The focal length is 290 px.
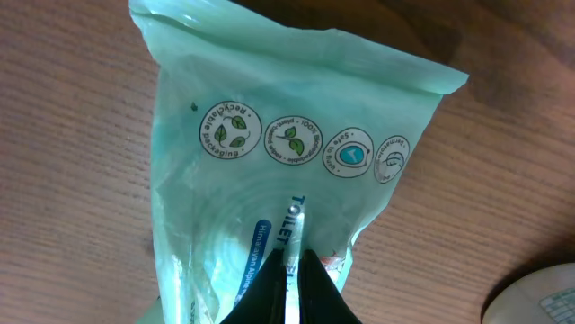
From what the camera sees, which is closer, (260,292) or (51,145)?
(260,292)

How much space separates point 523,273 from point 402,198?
0.074m

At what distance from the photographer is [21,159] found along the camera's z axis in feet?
0.349

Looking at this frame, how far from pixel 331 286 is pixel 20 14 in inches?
4.66

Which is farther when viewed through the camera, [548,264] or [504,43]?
[548,264]

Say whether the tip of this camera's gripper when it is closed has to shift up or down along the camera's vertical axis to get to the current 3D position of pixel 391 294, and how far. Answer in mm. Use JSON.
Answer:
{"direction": "down", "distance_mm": 28}

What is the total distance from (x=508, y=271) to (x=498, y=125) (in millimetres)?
73

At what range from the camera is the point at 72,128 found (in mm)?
102

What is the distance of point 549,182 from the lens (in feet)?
0.369

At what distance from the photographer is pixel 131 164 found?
0.353ft

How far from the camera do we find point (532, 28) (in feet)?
0.297

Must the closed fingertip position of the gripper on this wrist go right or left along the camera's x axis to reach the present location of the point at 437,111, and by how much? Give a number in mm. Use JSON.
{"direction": "right", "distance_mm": 52}

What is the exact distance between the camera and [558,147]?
0.350 ft

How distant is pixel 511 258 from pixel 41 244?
204 millimetres

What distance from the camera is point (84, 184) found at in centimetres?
11.1

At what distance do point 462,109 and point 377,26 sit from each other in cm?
4.2

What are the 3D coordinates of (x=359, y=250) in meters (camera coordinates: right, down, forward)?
(0.030, 0.038, 0.125)

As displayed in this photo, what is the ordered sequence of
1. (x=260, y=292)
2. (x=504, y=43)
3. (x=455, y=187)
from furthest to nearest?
1. (x=455, y=187)
2. (x=504, y=43)
3. (x=260, y=292)

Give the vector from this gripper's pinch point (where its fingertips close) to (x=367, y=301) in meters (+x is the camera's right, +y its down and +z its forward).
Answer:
(0.038, 0.032, 0.042)

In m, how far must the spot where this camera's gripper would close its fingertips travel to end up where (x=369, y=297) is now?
0.064

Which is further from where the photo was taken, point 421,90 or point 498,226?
point 498,226

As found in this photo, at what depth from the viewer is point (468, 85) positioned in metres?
0.097

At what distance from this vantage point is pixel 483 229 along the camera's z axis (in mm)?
121

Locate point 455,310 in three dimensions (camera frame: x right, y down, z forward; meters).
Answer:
(0.081, 0.072, 0.141)

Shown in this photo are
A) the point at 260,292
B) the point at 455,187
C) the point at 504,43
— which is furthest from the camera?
the point at 455,187

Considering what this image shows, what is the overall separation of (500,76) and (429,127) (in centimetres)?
2.7

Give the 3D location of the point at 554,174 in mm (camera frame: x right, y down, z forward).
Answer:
(102, 4, 111)
